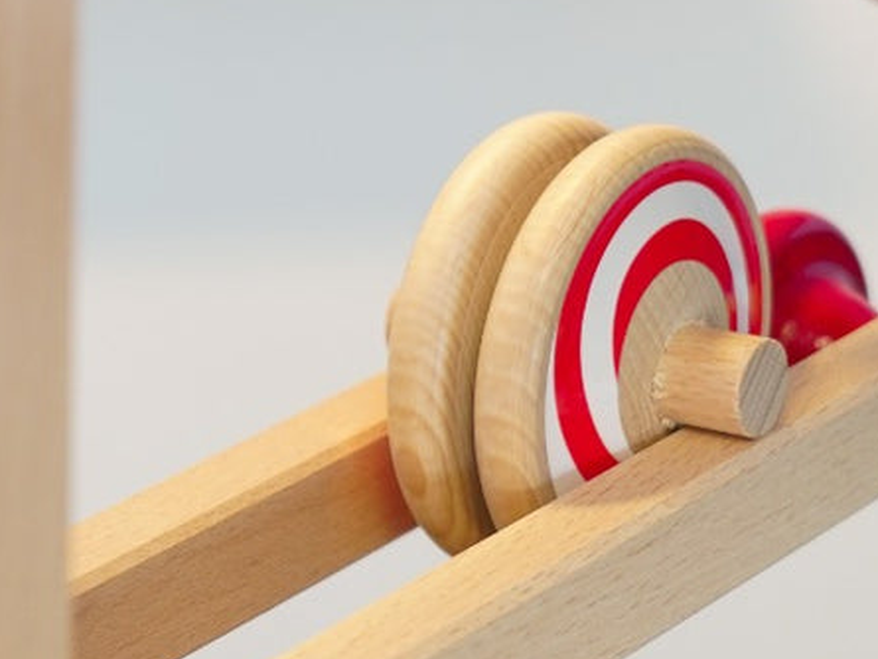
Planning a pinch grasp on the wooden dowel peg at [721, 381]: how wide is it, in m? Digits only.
0.015
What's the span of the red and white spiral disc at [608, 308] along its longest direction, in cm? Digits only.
6.4
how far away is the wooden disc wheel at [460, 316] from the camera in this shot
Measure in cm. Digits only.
64.1
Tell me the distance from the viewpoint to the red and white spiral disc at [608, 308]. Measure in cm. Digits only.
64.2
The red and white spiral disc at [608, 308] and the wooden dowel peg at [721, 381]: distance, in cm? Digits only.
2.1
